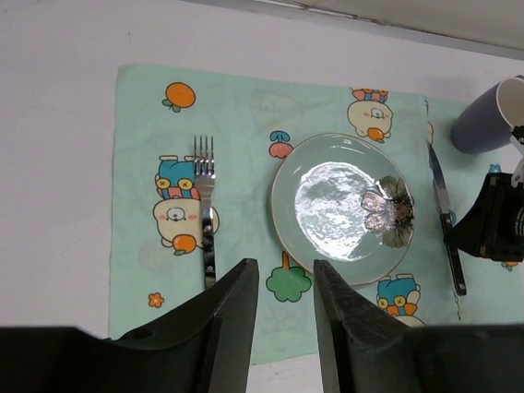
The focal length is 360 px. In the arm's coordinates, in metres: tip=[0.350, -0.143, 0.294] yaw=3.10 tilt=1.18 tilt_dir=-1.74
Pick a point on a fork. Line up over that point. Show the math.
Fork: at (205, 212)
Where the gripper would land: (221, 304)
Gap right in the picture ≈ -0.023 m
Gap up in the picture ≈ 0.104 m
Picture right, in the arm's axes = (cos(yaw), sin(yaw)) = (cos(3.10), sin(3.10)) = (-0.999, 0.042)
Picture up, in the arm's axes = (-sin(yaw), cos(yaw)) = (-0.042, -0.999)
Move = gap right × picture right + gap up × picture up = -0.023 × (-0.999, 0.042) + 0.104 × (-0.042, -0.999) = (0.019, -0.105) m
Target = tip + move = (0.350, -0.143) + (0.019, -0.105) = (0.369, -0.248) m
Distance to move = √(0.019² + (-0.105)²) = 0.107 m
Lined up before moving (within 0.02 m)? 0.107 ≥ 0.02, so no
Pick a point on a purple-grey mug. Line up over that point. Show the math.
Purple-grey mug: at (494, 114)
Where the gripper would land: (221, 304)
Gap right in the picture ≈ 0.332 m
Gap up in the picture ≈ 0.240 m
Picture right, in the arm's axes = (cos(yaw), sin(yaw)) = (cos(3.10), sin(3.10)) = (-0.999, 0.042)
Picture up, in the arm's axes = (-sin(yaw), cos(yaw)) = (-0.042, -0.999)
Move = gap right × picture right + gap up × picture up = 0.332 × (-0.999, 0.042) + 0.240 × (-0.042, -0.999) = (-0.342, -0.226) m
Target = tip + move = (0.350, -0.143) + (-0.342, -0.226) = (0.008, -0.369) m
Distance to move = √((-0.342)² + (-0.226)²) = 0.410 m
Lined up before moving (within 0.02 m)? 0.410 ≥ 0.02, so no
